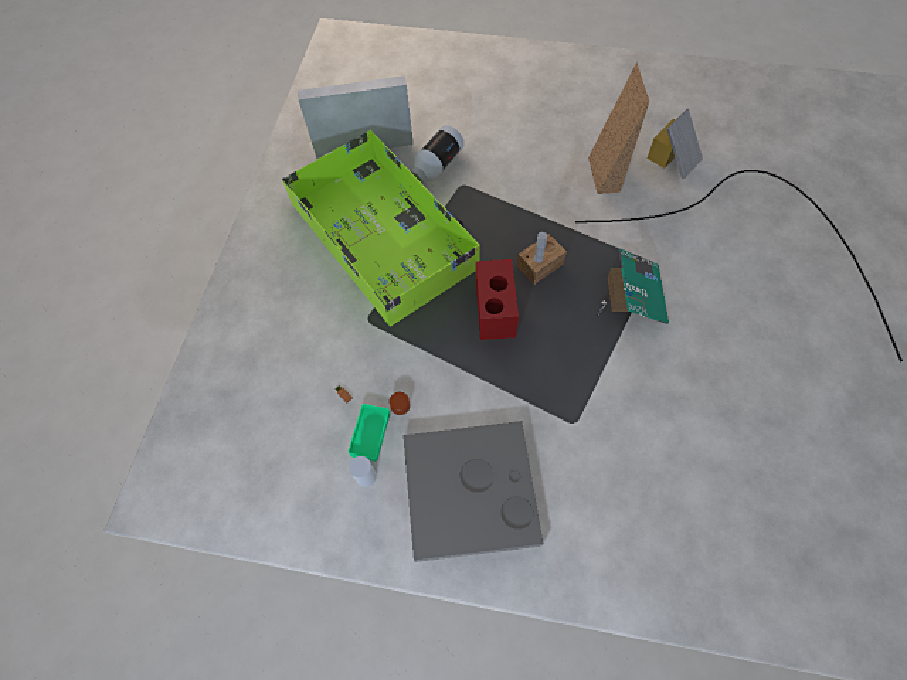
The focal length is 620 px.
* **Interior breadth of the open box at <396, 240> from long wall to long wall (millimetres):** 172
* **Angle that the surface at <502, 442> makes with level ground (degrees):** 0
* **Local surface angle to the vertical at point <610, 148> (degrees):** 12
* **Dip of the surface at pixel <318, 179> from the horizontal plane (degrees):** 89
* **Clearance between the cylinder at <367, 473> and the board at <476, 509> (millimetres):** 43
